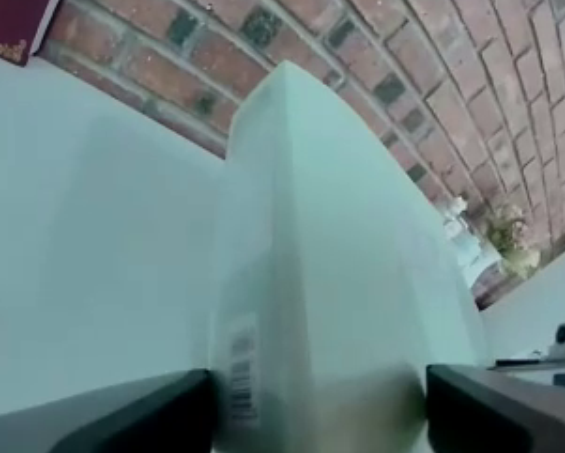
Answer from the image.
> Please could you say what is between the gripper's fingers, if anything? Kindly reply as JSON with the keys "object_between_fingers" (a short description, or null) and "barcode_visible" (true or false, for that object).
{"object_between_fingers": "pale, box-like object", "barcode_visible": true}
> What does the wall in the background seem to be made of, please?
The wall seems to be made of bricks with mortar between them.
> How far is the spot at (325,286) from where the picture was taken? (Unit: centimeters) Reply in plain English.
Roughly 8.6cm from the viewpoint.
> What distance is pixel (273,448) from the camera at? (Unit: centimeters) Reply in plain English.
It's roughly 6.4cm from the lens.
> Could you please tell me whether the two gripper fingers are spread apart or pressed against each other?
The two gripper fingers are spread apart.
